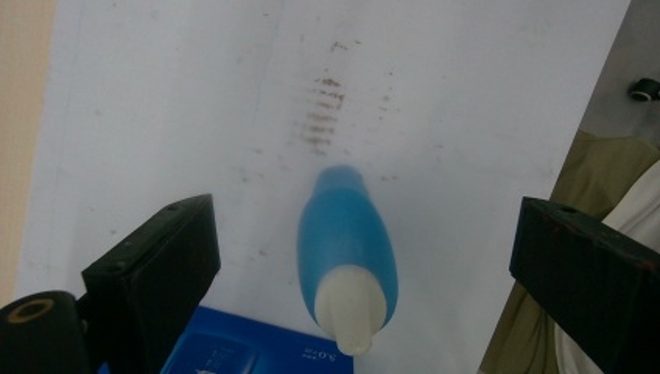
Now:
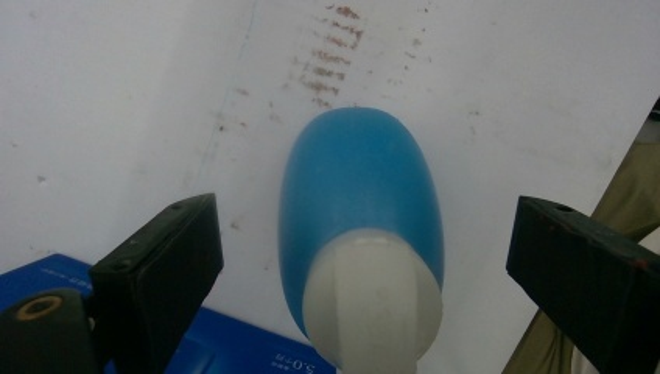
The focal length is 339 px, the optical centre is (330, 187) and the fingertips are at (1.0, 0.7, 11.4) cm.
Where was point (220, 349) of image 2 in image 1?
[262, 348]
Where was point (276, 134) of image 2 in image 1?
[286, 180]
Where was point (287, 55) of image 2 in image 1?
[288, 119]
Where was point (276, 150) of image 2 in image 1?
[287, 191]
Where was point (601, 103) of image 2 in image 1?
[538, 127]
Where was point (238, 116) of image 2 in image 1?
[256, 169]
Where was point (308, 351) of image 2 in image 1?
[330, 344]
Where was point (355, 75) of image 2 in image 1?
[342, 128]
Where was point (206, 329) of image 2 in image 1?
[249, 334]
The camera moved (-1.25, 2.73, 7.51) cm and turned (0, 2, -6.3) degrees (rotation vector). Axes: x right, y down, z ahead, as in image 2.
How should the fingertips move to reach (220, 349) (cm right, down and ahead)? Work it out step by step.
Same point in image 1: (262, 348)
Lens distortion: small, but there's too little parallax to triangulate reliably
Depth by eye ≈ 24.0 cm
Right of the camera = (x − centre x) × depth ÷ focal length = (220 − 330) × 24.0 ÷ 339 = -7.8 cm
Down from the camera = (y − centre y) × depth ÷ focal length = (349 − 187) × 24.0 ÷ 339 = 11.5 cm
From the fingertips = (right, down, depth) − fingertips = (-7.8, 11.5, 24.0) − (1.0, 0.7, 11.4) = (-8.8, 10.8, 12.6) cm
Between the fingers? no
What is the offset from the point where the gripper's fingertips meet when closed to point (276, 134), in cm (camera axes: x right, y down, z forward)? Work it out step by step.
Same point in image 1: (286, 180)
Lens distortion: small
Corrected for the turn = (286, 180) rotated by (0, -2, 6.3) degrees = (275, 175)
Disparity in y = 175 − 134 = 41 px
Pixels from centre = 175 − 187 = -12 px
Depth = (focal length × move down − pixels from centre × move ahead) ÷ disparity = (339 × 2.73 − (-12) × 7.51) ÷ 41 = (925.47 − (-90.12)) ÷ 41 = 1015.59 ÷ 41 = 24.8 cm
Right of the camera = (x − centre x) × depth ÷ focal length = (276 − 330) × 24.8 ÷ 339 = -4.0 cm
Down from the camera = (y − centre y) × depth ÷ focal length = (134 − 187) × 24.8 ÷ 339 = -3.9 cm
From the fingertips = (right, down, depth) − fingertips = (-4.0, -3.9, 24.8) − (1.0, 0.7, 11.4) = (-5.0, -4.6, 13.4) cm
Between the fingers? no
